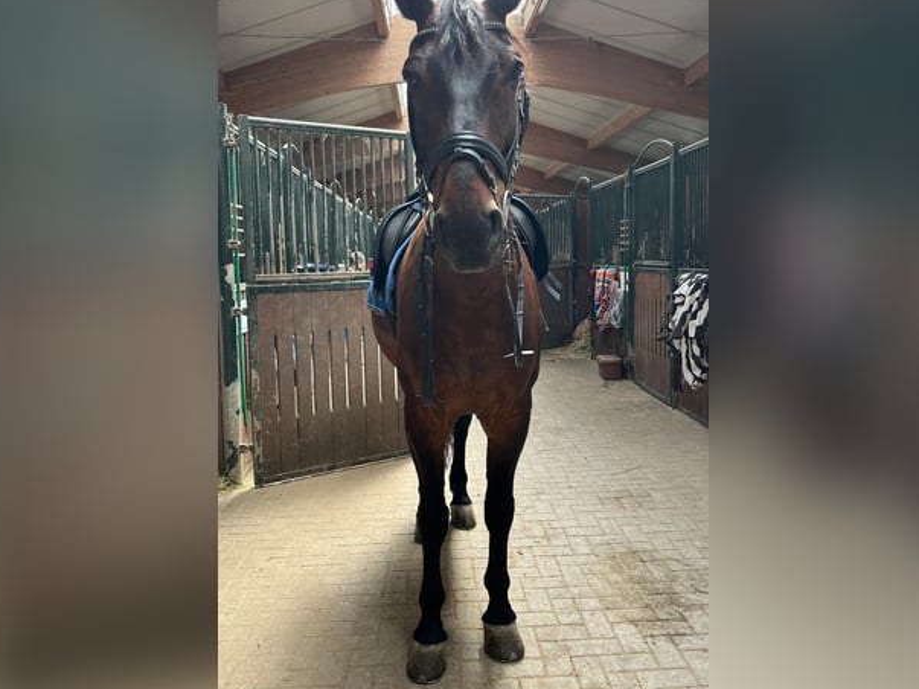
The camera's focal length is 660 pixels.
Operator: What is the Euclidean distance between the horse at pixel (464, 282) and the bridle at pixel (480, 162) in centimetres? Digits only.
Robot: 40
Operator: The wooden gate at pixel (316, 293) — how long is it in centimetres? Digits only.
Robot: 187
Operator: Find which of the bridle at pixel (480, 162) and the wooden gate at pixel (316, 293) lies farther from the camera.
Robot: wooden gate
